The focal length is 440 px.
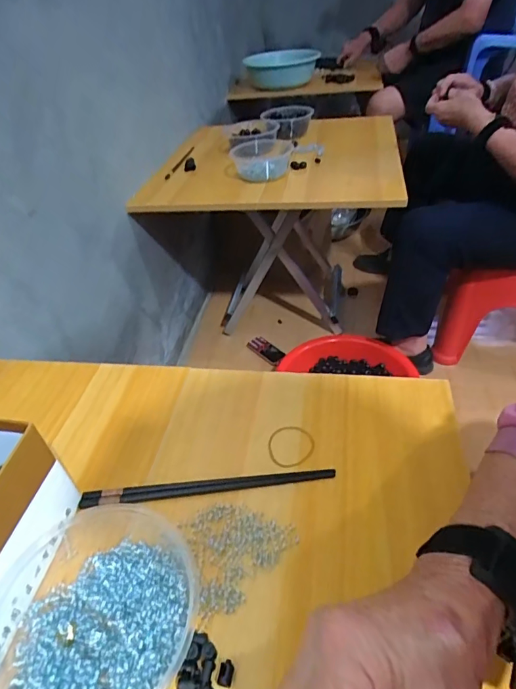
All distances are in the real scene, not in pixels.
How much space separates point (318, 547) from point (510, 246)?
31.83 inches

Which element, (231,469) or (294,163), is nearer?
(231,469)

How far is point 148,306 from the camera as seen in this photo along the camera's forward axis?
42.55 inches

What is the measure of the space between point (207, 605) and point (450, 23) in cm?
158.4

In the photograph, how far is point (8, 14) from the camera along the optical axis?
2.053 ft

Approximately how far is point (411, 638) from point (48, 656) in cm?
24.1

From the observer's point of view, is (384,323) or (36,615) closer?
(36,615)

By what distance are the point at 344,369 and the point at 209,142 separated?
0.73m

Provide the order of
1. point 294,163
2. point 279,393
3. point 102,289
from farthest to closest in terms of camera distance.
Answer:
point 294,163, point 102,289, point 279,393

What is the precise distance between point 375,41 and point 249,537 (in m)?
1.97

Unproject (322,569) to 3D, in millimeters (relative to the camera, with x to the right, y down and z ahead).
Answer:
(51, 179, 347)

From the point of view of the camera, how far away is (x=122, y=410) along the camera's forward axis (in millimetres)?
500

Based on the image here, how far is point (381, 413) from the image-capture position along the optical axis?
0.46 metres

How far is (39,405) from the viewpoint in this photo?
52.4 centimetres

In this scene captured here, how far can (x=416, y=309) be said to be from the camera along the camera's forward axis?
104.3cm

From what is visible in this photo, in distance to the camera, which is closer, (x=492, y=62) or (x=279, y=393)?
(x=279, y=393)

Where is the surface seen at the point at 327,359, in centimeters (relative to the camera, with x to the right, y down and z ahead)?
(18.4, 4.1, 115.7)

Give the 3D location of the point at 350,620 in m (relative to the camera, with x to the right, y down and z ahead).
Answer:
(0.046, 0.135, 0.213)

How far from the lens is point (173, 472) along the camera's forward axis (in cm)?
42.2

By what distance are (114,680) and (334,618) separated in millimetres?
165

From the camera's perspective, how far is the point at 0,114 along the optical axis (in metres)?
0.63

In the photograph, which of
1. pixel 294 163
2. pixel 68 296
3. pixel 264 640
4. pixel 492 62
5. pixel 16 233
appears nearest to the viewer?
pixel 264 640

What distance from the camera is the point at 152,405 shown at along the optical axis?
498 mm
